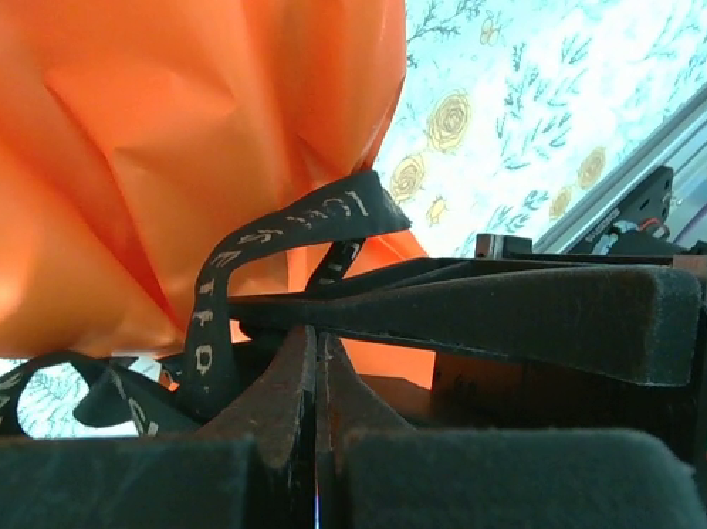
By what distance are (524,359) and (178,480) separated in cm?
10.3

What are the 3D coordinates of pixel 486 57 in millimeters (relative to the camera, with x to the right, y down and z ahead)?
(75, -118, 322)

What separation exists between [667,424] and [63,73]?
0.179 meters

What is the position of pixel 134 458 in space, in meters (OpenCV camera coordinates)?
(-0.013, 0.012, 0.032)

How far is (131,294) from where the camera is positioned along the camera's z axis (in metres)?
0.172

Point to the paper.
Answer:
[75, 142]

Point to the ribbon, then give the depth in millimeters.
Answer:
(288,234), 173 millimeters

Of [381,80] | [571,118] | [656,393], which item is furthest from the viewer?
[571,118]

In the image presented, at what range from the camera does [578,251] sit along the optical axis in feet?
1.586

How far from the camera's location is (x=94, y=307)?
16.0 cm

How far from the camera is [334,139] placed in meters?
0.191

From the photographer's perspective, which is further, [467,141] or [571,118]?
[571,118]

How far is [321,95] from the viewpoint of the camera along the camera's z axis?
186 mm

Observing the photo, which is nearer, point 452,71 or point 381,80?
point 381,80

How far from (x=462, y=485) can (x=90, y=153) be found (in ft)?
0.558

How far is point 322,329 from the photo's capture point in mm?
152

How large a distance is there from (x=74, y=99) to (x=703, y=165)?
2.029 ft

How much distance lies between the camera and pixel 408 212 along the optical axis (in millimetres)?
334

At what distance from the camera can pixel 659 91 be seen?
46.9 centimetres
